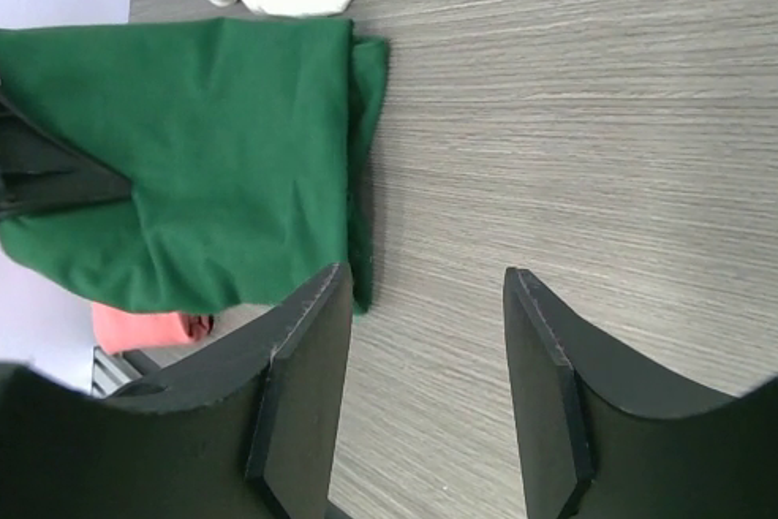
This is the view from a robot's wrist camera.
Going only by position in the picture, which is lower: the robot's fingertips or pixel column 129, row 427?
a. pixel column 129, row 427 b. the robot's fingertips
a. pixel column 129, row 427
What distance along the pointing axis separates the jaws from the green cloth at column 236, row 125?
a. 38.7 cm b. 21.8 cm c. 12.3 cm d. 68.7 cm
b. 21.8 cm
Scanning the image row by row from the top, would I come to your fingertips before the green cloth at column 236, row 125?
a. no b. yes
a. no
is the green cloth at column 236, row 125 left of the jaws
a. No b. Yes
b. Yes
